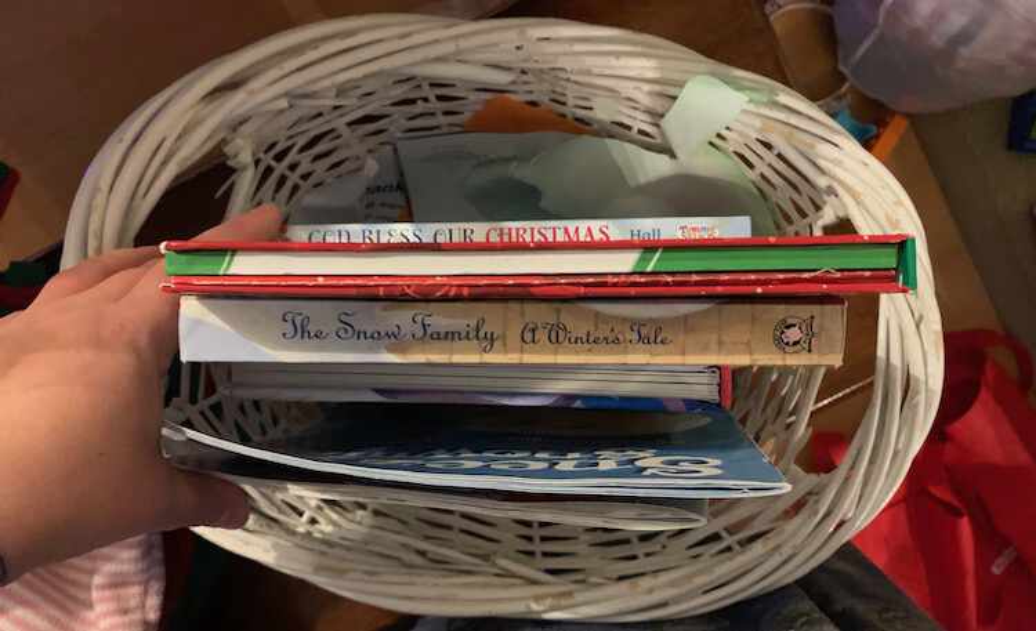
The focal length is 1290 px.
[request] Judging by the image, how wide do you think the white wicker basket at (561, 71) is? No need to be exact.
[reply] 0.38 metres.
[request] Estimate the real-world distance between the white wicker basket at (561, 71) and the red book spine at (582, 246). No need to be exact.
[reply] 0.22 metres.
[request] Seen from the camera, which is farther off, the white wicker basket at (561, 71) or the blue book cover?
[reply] The white wicker basket.
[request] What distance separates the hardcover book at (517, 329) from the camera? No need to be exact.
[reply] 0.44 metres.
